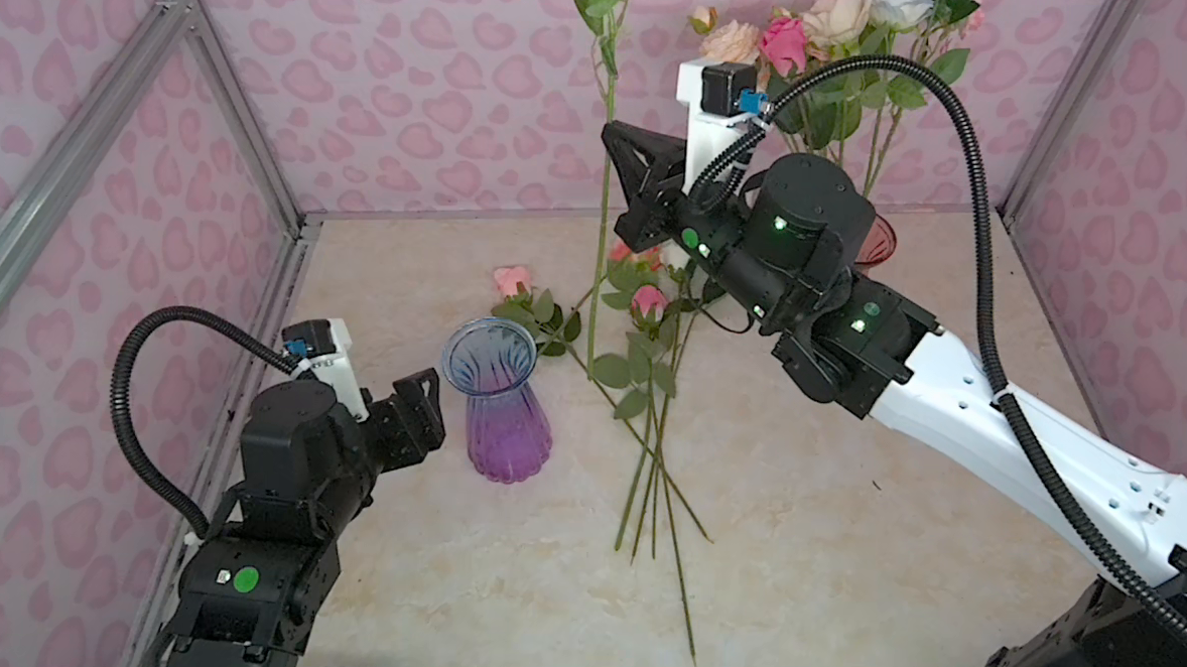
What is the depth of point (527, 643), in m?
0.823
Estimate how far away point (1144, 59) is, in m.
0.972
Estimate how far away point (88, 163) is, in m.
0.762
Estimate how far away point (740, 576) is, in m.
0.862
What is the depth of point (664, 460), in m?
0.942
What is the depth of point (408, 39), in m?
1.028
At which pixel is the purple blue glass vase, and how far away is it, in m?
(490, 360), 0.850 m
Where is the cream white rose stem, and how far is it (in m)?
(834, 20), 0.799 m
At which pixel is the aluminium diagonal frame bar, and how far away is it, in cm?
(59, 140), 75.8 cm
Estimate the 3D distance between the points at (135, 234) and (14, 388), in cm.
24.4
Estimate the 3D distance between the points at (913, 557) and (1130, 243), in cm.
52.1
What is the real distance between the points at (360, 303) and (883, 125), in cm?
77.4
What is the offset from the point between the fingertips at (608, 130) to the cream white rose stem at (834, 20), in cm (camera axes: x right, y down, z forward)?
23.9, -15.3, 18.8
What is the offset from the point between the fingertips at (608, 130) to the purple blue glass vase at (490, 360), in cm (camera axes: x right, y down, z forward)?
-13.4, 21.2, 23.8
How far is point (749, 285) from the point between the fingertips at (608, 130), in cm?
18.2
